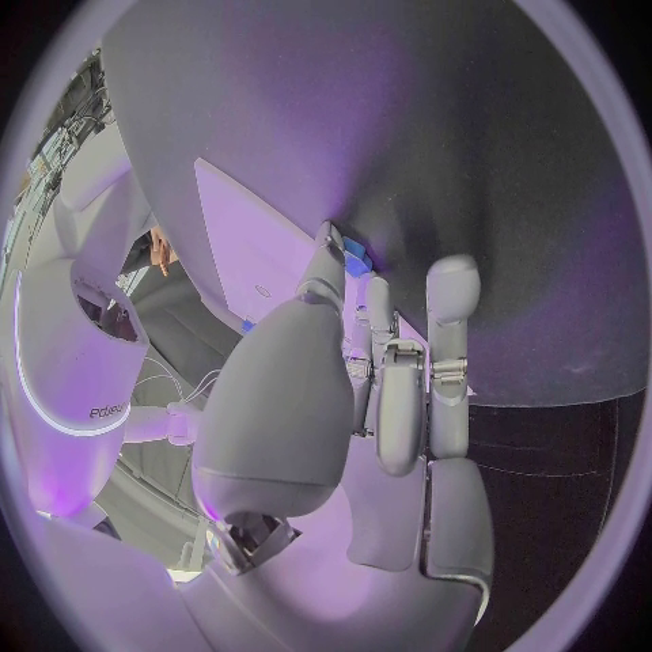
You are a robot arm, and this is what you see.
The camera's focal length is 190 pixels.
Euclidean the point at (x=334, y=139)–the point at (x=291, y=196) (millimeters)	47
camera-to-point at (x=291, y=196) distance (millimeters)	107
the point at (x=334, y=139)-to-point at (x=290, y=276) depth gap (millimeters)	110
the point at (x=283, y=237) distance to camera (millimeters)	137
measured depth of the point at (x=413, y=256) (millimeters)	106
